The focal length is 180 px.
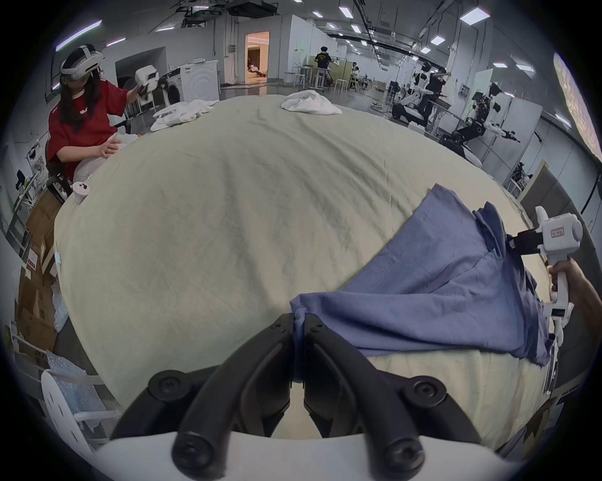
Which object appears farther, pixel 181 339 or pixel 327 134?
pixel 327 134

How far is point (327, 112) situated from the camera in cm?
54.6

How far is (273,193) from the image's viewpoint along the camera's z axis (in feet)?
0.79

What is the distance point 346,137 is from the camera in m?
0.41

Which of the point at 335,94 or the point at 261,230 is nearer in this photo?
the point at 261,230

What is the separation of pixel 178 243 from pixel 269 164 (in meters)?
0.20

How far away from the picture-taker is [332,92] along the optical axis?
3773 millimetres

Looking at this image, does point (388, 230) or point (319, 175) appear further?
point (319, 175)

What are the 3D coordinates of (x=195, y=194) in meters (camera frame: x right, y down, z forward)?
(-0.159, -0.070, 0.230)

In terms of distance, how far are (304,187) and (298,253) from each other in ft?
0.37

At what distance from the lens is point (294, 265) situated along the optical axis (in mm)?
178

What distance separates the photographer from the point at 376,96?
399.6cm

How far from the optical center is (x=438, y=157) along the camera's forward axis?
0.47 meters

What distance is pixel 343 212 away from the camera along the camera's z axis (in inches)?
9.02

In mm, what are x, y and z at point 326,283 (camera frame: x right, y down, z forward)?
(25, 42, 169)

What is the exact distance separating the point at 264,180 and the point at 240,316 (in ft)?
0.64

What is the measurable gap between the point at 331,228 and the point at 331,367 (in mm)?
165

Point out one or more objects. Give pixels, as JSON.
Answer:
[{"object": "red shirt", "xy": [81, 123]}]
